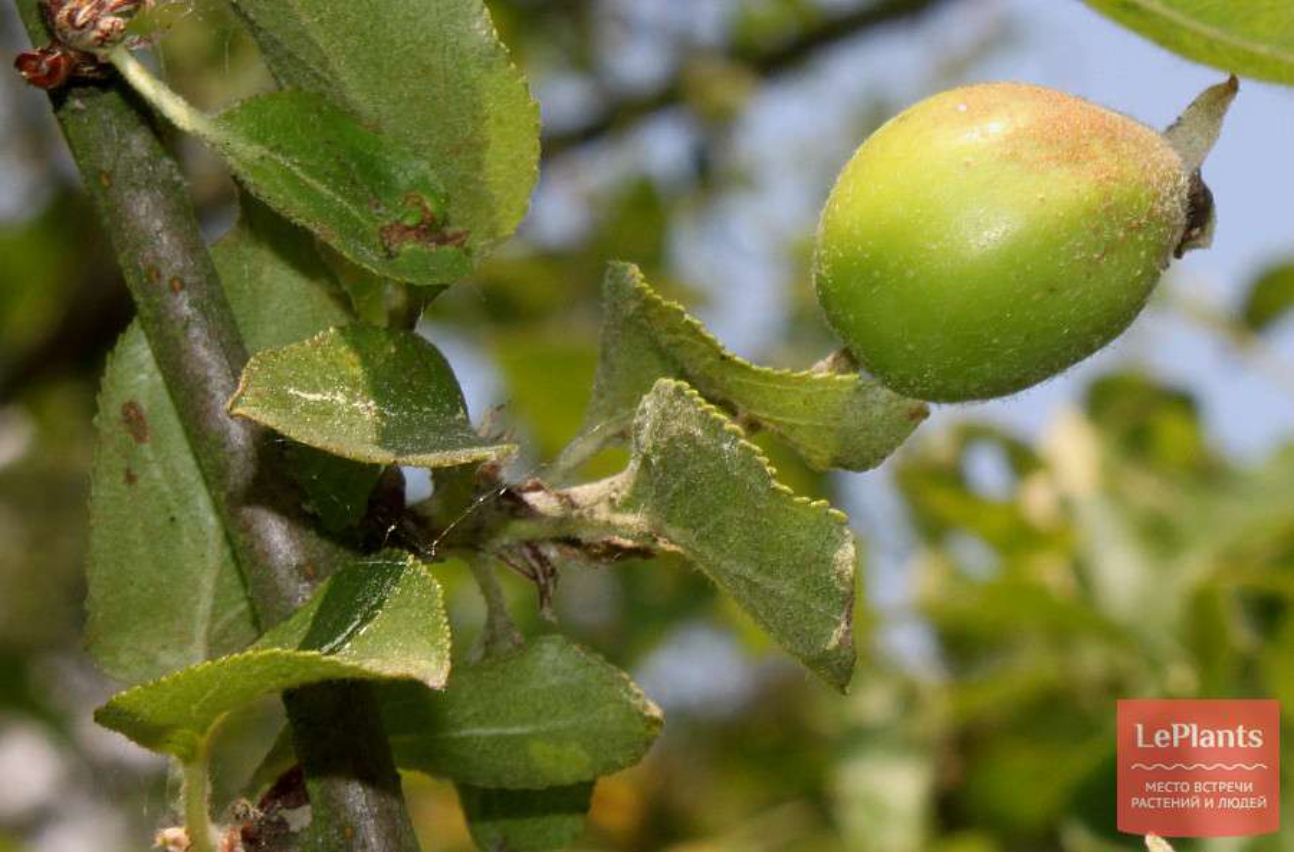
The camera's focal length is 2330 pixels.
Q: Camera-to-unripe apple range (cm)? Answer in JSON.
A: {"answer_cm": 16}
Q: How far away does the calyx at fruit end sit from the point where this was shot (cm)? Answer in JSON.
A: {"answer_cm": 17}
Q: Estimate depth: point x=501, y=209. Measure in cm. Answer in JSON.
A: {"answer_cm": 16}
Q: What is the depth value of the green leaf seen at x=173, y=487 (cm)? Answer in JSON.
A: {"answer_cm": 17}
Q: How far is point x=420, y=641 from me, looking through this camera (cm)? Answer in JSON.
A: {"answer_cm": 14}
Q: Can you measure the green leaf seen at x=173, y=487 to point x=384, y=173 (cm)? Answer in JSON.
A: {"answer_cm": 3}
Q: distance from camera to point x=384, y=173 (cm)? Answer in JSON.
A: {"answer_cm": 16}
